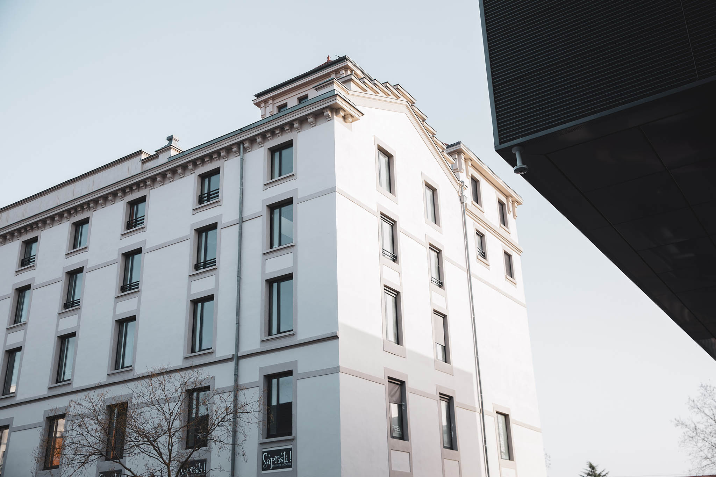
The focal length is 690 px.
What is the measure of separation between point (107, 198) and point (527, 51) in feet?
77.3

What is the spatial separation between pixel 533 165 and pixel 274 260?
14.3 m

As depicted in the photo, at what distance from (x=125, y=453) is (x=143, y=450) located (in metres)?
4.09

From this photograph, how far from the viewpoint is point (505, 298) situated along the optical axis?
3519cm

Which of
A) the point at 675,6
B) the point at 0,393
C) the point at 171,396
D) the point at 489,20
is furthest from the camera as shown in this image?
the point at 0,393

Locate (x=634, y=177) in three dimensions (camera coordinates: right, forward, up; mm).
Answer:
(4751, 11883, 1047)

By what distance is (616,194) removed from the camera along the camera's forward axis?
12445 mm

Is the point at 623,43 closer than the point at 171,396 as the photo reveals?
Yes

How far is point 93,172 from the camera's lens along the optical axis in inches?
1249

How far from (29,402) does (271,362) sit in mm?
12847

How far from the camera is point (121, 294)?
28109mm

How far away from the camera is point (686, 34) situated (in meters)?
10.1

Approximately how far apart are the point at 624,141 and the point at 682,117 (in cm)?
90

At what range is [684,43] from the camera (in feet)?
33.0

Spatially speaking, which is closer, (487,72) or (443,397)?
(487,72)

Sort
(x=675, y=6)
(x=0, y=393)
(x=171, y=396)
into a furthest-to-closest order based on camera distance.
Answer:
(x=0, y=393)
(x=171, y=396)
(x=675, y=6)

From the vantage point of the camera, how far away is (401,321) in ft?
83.9

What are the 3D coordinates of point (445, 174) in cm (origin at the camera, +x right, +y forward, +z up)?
(414, 3275, 305)

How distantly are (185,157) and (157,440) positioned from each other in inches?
470

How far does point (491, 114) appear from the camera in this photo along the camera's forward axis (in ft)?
37.8

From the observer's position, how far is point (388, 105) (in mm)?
29219

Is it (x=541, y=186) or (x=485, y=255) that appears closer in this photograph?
(x=541, y=186)

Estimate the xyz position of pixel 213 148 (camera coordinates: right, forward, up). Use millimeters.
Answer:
(-5752, 27469, 3589)
